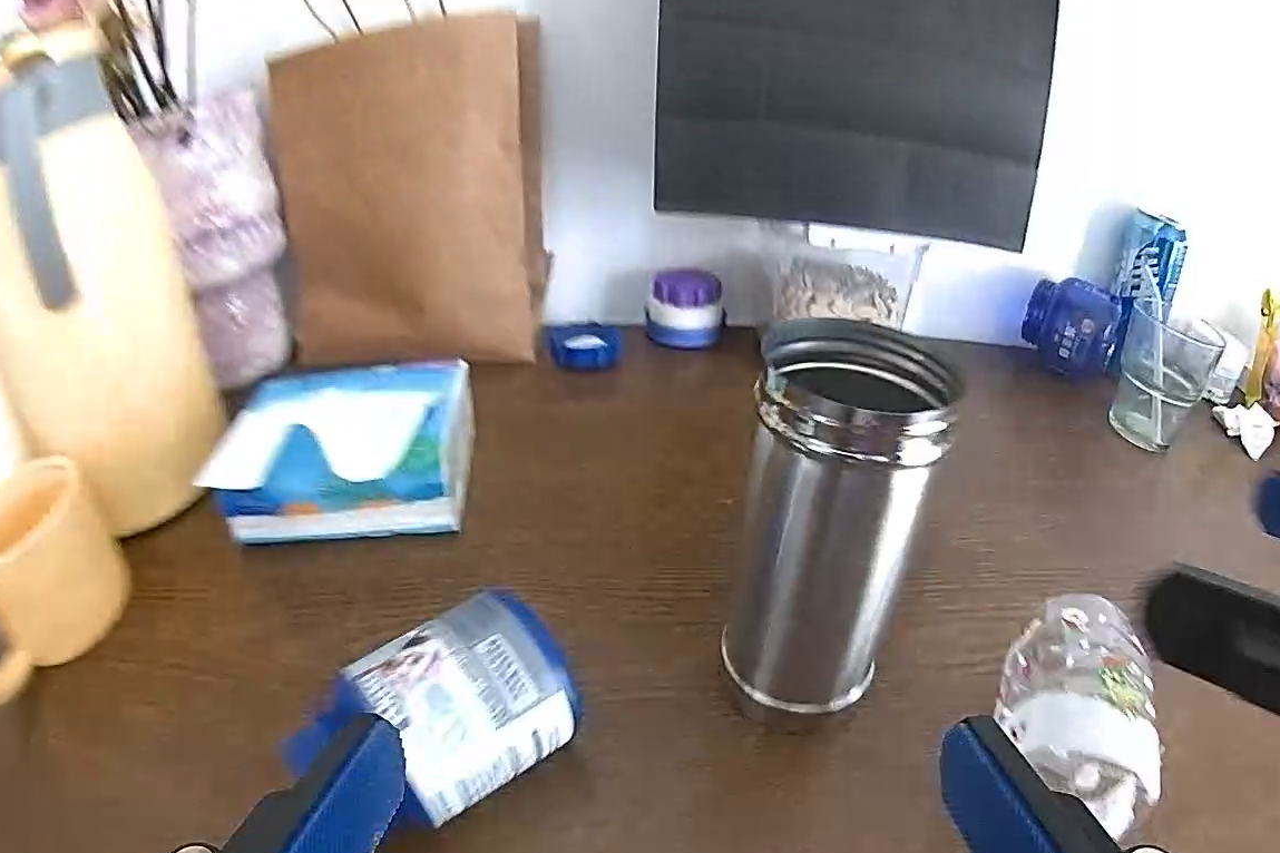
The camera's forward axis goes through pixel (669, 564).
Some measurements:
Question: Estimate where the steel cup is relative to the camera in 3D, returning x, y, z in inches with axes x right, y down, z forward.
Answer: (1.9, 0.0, 8.1)

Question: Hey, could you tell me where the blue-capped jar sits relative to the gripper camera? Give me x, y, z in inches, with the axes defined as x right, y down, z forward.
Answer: (-2.6, 2.1, 8.1)

